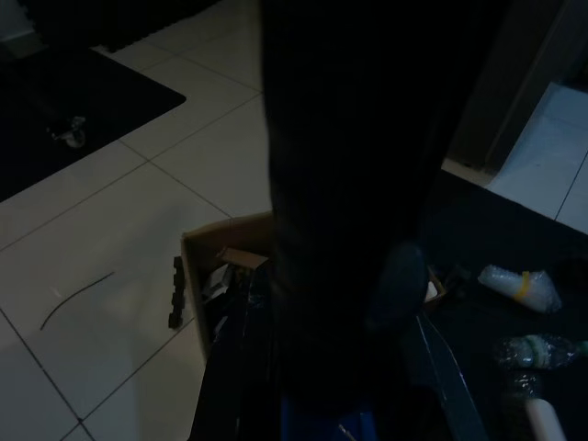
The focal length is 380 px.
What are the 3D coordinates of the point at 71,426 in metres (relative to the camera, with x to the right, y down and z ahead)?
(-0.410, 0.363, 0.643)

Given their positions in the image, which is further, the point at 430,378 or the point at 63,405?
the point at 63,405

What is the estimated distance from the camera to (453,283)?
0.71 metres

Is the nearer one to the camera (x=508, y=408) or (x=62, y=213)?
(x=508, y=408)

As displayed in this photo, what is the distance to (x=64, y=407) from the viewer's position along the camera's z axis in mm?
662

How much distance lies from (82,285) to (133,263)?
0.12 metres

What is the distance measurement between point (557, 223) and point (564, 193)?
127 millimetres

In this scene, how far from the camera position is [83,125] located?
3.669 feet

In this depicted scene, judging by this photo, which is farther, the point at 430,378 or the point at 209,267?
the point at 209,267

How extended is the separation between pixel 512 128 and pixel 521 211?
0.20 metres

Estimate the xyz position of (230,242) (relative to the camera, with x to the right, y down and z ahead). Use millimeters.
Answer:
(-133, 39, 681)

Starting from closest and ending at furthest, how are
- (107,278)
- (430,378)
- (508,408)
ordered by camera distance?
1. (430,378)
2. (508,408)
3. (107,278)

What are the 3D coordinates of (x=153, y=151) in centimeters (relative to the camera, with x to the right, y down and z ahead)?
(-44.7, -20.9, 110.2)

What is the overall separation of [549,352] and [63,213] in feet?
3.61

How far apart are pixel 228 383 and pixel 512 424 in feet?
2.18

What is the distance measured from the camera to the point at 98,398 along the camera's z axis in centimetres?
66.7

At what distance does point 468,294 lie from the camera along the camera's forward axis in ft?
2.39

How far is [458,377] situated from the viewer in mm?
65

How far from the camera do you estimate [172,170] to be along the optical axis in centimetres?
103.8

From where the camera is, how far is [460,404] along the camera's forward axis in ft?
0.20

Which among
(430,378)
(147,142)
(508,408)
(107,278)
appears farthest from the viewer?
(147,142)

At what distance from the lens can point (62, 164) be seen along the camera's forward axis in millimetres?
1077

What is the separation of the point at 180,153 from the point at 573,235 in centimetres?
103.5
